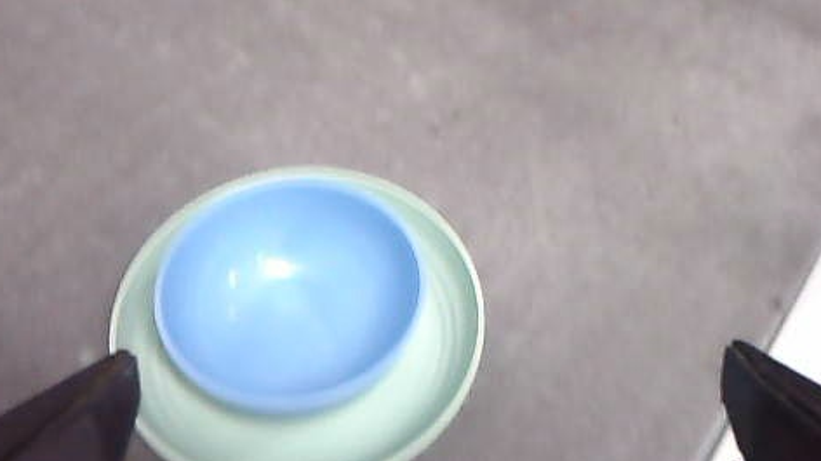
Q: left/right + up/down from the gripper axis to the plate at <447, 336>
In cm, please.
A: right by 0.7 centimetres, down by 16.7 centimetres
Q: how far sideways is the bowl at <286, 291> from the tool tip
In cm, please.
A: left by 8.8 centimetres
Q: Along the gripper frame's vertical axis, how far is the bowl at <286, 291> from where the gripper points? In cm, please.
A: down by 15.3 centimetres
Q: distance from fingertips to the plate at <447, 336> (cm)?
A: 32.5 centimetres
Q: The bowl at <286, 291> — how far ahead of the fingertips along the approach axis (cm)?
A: 30.6 centimetres
